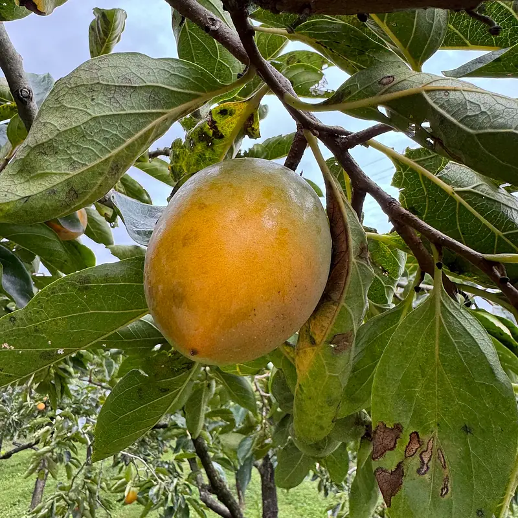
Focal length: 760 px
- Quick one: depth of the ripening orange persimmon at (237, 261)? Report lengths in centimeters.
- 25.4 centimeters
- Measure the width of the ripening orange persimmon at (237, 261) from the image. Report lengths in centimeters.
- 7.2 centimeters
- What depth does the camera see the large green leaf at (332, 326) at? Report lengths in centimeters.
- 28.2 centimeters
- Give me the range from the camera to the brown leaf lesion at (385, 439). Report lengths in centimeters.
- 29.2 centimeters
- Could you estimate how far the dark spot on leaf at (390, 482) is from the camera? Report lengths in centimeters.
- 29.1 centimeters
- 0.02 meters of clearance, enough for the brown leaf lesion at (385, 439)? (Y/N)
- Y
